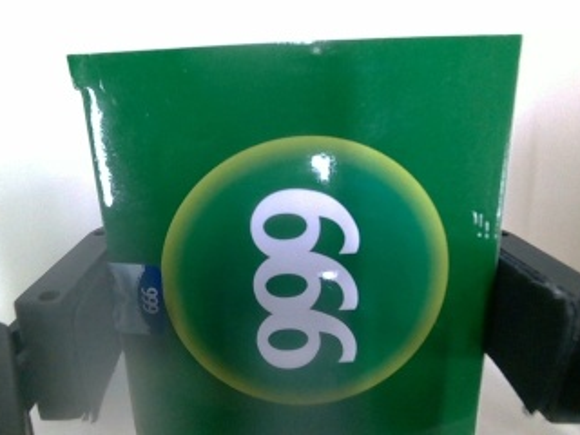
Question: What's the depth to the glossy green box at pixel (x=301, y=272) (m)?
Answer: 0.075 m

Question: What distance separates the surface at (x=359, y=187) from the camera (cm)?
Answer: 7.2 cm

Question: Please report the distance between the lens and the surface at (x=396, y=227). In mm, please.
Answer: 74 mm

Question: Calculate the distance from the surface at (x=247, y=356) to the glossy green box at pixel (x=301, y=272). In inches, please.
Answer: 0.8 in

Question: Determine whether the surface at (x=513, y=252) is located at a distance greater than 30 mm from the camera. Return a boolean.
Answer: true

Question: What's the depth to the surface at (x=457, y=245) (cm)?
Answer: 7.7 cm

